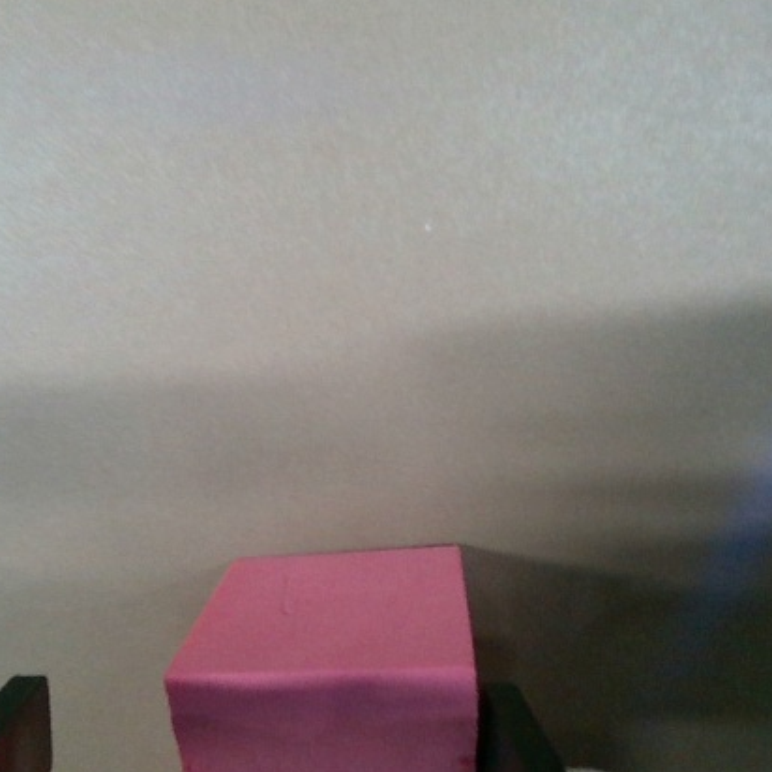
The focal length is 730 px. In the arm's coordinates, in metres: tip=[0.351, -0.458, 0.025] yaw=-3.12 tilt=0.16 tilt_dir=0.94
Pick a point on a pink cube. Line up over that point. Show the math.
Pink cube: pixel (319, 681)
Where the gripper would land: (265, 719)
Offset right in the picture ~ 0.016 m
Offset up in the picture ~ 0.024 m
Picture right, in the arm's axes = (cos(yaw), sin(yaw)) = (cos(-3.12), sin(-3.12)) = (-1.000, -0.022)
Picture up, in the arm's axes = (-sin(yaw), cos(yaw)) = (0.022, -1.000)
Move = offset right * picture right + offset up * picture up = 0.016 * (-1.000, -0.022) + 0.024 * (0.022, -1.000) = (-0.015, -0.024) m
Target = tip + move = (0.351, -0.458) + (-0.015, -0.024) = (0.336, -0.482) m
Length of the move = sqrt((-0.015)**2 + (-0.024)**2) = 0.028 m
Lined up before moving (within 0.02 m)? 0.028 >= 0.02, so no
